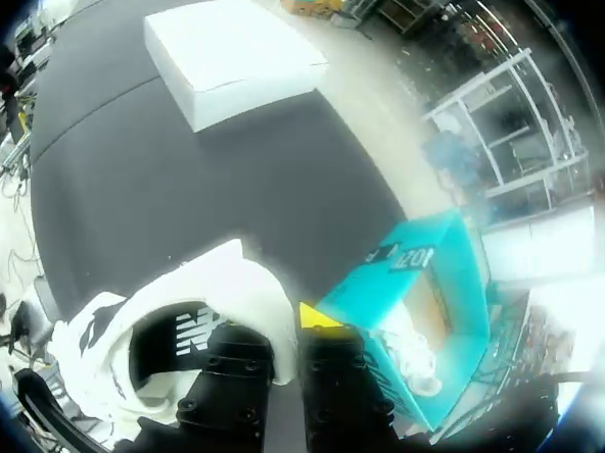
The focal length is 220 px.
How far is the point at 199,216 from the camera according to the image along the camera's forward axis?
1.000 ft

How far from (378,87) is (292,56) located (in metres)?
2.114

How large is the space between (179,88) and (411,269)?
17.93 inches

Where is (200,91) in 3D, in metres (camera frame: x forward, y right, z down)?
(0.238, -0.142, -0.194)

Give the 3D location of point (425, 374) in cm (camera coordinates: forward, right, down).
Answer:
(27.3, 22.7, 26.6)

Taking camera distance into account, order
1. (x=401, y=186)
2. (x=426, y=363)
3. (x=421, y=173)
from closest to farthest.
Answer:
(x=426, y=363)
(x=401, y=186)
(x=421, y=173)

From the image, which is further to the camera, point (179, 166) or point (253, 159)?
point (253, 159)

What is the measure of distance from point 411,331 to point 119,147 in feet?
2.037

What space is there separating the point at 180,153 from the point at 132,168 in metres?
0.091

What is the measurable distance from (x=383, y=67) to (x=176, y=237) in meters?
2.963

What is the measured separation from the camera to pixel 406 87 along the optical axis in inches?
84.41

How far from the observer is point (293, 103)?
1.347 ft

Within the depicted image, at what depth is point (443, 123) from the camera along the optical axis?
6.372 feet

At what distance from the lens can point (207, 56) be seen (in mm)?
251

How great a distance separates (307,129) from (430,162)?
2037mm

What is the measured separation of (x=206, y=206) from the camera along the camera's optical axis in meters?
0.312

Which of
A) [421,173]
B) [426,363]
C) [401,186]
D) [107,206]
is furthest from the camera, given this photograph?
[421,173]

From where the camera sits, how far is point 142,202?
0.889 ft

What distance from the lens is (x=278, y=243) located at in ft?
1.133

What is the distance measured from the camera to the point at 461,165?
1631 millimetres

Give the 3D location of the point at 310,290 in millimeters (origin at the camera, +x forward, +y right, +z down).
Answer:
(351, 13, 107)

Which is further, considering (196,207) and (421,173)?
(421,173)
